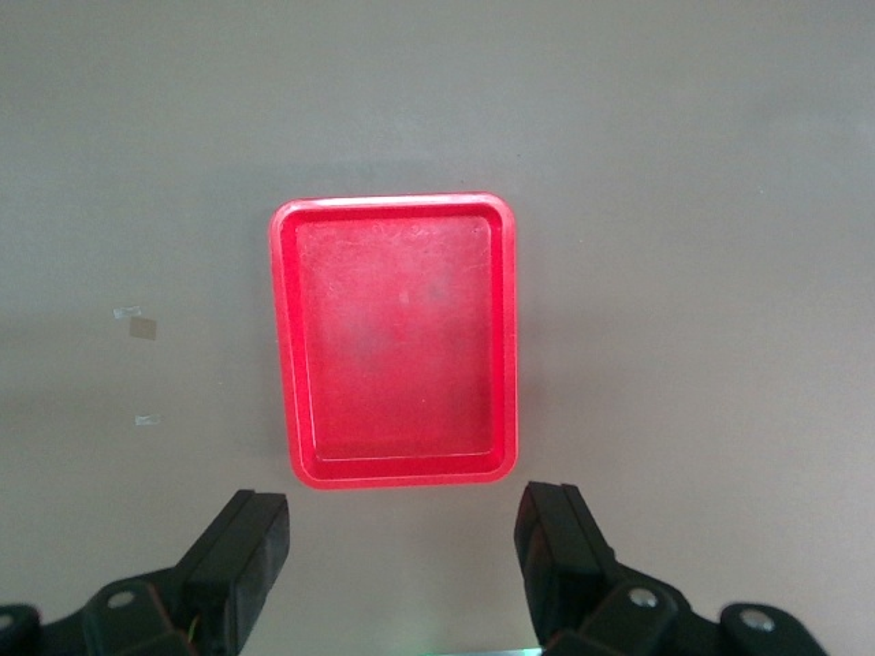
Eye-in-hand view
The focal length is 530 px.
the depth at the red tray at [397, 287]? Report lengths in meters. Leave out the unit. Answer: 0.607
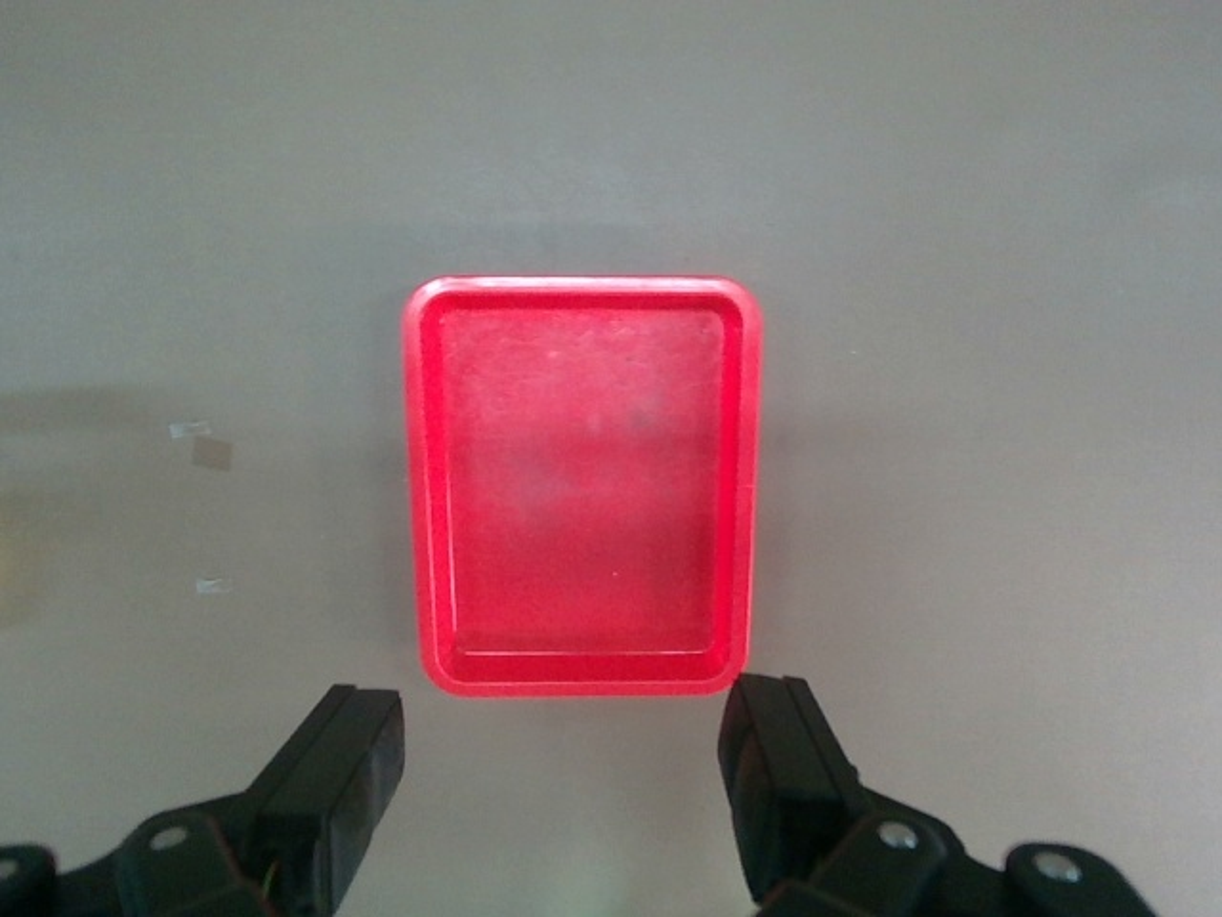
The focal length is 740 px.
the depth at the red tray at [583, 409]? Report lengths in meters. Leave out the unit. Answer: 0.583
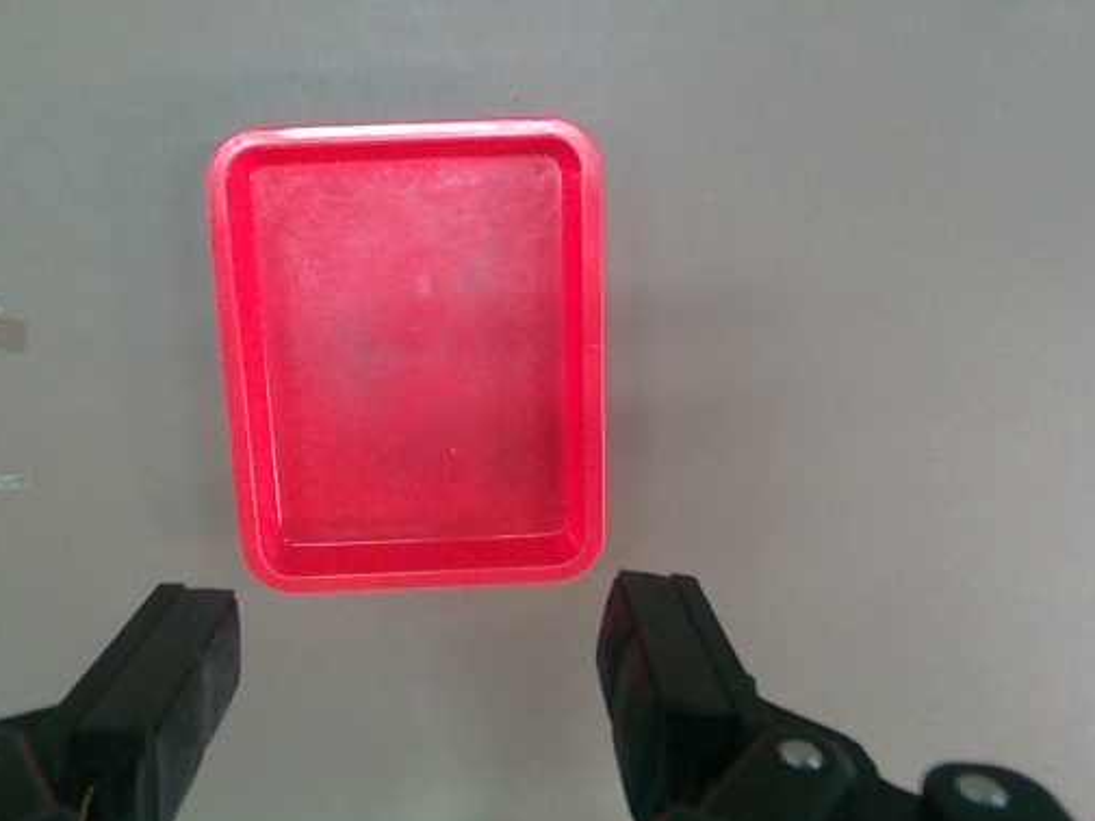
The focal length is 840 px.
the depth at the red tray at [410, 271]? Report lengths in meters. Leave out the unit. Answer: 0.600
